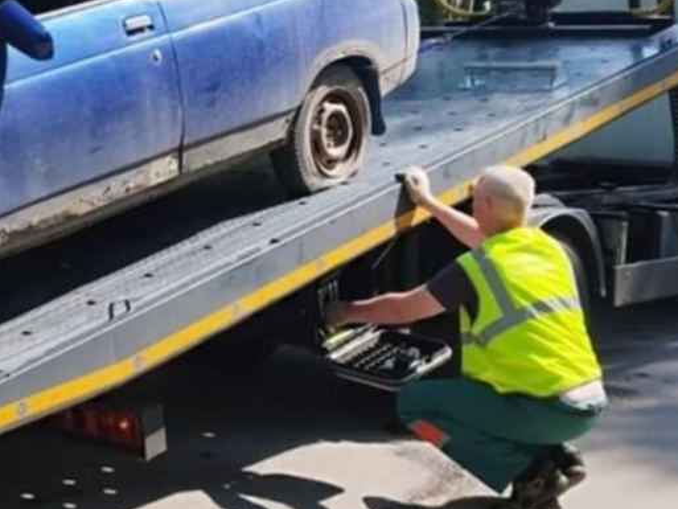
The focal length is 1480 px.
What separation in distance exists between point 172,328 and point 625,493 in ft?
7.31

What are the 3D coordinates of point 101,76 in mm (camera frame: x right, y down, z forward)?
(-871, -651, 5333)

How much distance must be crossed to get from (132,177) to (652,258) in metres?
4.35

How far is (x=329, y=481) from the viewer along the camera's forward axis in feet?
21.2

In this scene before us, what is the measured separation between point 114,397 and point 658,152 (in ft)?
18.8

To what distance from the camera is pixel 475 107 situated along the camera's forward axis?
7.75 meters

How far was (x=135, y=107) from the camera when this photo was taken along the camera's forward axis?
546cm

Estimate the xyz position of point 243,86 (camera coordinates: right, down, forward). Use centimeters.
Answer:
(-38, -68, 592)

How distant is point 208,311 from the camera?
5511mm

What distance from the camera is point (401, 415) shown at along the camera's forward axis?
6343 millimetres

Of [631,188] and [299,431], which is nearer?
[299,431]

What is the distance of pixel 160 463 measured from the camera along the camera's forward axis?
21.9ft

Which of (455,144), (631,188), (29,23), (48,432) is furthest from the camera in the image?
(631,188)

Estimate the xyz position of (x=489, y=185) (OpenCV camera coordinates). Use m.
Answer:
(0.62, -0.28, 6.12)

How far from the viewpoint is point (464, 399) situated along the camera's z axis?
6.09 meters

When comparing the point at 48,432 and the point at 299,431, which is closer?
the point at 48,432

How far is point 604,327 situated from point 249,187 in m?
4.58

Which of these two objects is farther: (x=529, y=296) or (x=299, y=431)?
(x=299, y=431)

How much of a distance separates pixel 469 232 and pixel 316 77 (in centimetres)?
93

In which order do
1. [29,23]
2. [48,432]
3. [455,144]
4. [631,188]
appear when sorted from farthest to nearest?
1. [631,188]
2. [455,144]
3. [48,432]
4. [29,23]

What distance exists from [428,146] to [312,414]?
154 cm

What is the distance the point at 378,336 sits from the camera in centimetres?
679

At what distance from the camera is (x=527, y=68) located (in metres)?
8.25
